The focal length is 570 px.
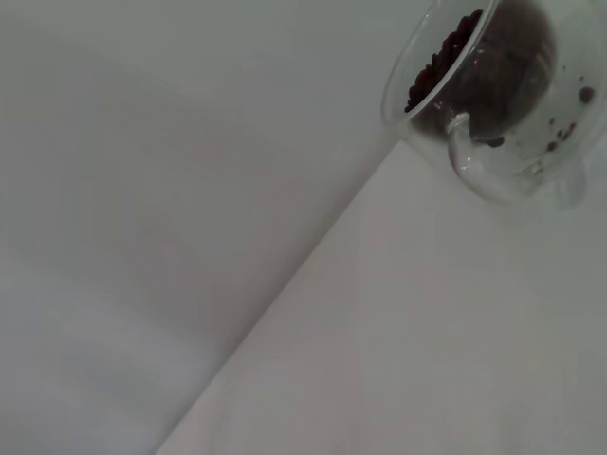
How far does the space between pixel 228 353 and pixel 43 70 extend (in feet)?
1.167

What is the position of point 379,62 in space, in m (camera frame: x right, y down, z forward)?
(0.058, -0.138, 0.475)

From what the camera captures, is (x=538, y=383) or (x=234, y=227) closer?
(x=538, y=383)

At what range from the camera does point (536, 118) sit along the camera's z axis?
0.288m

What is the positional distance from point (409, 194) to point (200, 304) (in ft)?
0.964

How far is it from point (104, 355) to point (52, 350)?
2.22 inches

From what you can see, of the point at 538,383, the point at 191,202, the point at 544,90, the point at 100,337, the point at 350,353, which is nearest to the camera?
the point at 538,383

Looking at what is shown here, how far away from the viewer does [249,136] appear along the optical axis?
1.663ft

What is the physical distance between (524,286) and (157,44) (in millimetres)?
339

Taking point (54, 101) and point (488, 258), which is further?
point (54, 101)

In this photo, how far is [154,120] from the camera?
0.495 m

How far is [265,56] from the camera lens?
0.467 m

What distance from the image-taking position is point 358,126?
0.507m

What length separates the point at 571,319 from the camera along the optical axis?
0.754ft

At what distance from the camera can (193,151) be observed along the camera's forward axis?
513 mm

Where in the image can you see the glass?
(493,103)

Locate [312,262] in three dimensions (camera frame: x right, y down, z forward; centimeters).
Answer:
(0.2, 3.2, 55.1)

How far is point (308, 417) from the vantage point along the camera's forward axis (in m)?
0.408
